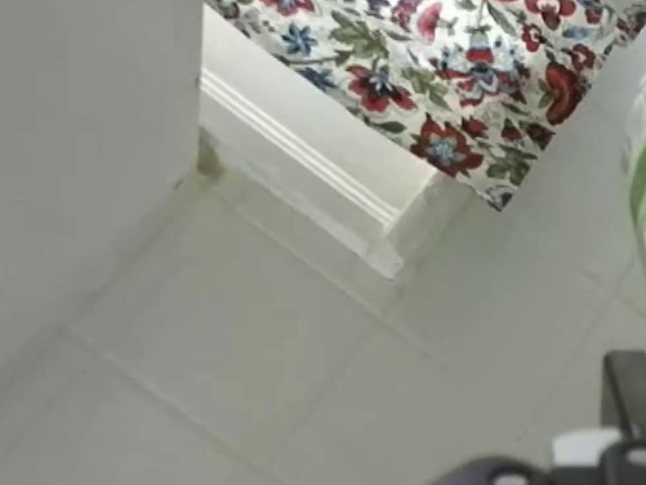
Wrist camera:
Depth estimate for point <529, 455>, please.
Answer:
Approximately 54.5 centimeters
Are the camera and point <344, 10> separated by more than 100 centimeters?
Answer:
No
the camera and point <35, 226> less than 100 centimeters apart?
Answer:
Yes
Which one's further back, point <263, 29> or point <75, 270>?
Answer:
Point <263, 29>
